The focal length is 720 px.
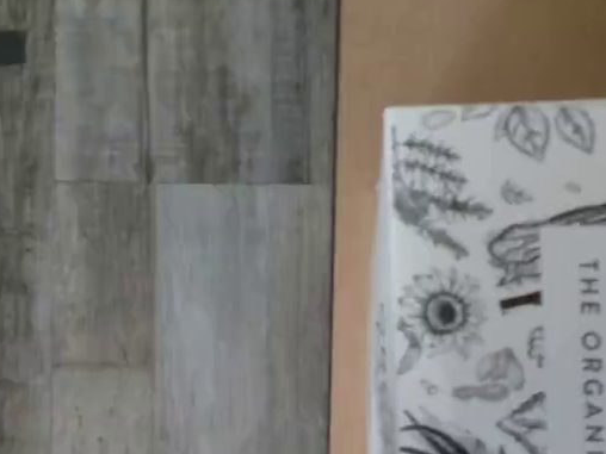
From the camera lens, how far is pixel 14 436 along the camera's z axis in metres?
0.39

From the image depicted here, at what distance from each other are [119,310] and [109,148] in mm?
86

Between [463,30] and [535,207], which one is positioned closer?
[535,207]

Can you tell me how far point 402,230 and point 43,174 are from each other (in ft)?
1.02

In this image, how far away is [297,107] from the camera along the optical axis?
380mm

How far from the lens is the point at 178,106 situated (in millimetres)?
384

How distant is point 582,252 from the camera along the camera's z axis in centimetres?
11.4

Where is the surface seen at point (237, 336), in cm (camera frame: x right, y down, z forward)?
(-3.4, 5.8, 38.0)

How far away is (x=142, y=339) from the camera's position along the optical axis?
0.38m

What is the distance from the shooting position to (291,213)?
379 millimetres

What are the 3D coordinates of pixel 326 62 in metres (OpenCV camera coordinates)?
(0.012, -0.087, 0.380)

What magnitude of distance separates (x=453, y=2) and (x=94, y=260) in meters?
0.22

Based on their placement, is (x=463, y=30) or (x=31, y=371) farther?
(x=31, y=371)

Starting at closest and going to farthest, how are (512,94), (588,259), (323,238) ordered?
(588,259), (512,94), (323,238)

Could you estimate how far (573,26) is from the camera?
0.973ft

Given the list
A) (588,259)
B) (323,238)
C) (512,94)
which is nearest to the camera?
(588,259)

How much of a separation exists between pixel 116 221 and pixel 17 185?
0.06 meters

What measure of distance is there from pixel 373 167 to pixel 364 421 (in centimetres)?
10.7

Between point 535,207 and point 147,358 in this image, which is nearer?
point 535,207

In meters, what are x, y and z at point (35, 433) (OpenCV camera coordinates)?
(-0.140, 0.108, 0.386)

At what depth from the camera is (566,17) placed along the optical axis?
29.7cm

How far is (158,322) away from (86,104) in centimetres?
12.1

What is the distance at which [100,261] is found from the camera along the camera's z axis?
15.18 inches
